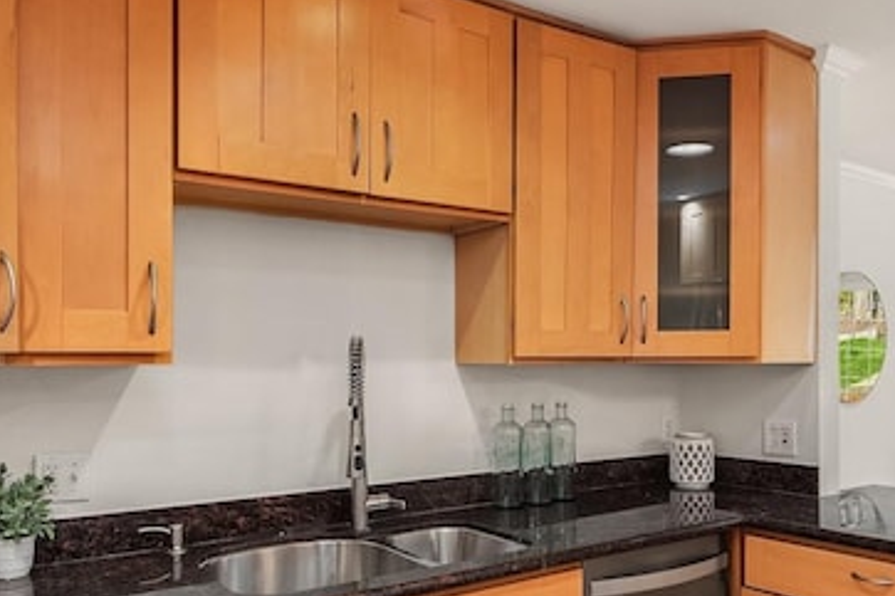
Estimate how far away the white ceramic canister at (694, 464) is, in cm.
284.6
